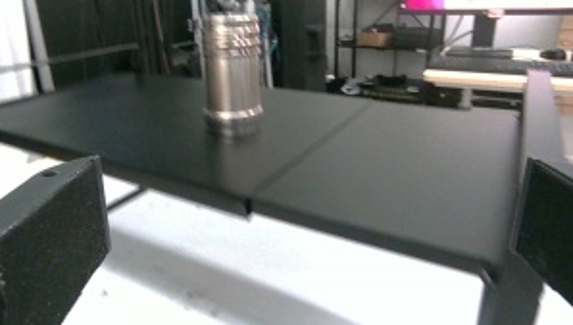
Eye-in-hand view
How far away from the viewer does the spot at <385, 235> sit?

About 0.179 m.

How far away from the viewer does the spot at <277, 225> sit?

About 0.451 m.

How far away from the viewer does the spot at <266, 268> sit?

About 0.387 m.

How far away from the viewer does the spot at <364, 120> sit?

About 0.317 m.

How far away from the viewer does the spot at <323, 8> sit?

About 2.477 m.

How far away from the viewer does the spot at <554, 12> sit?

About 1.354 m.

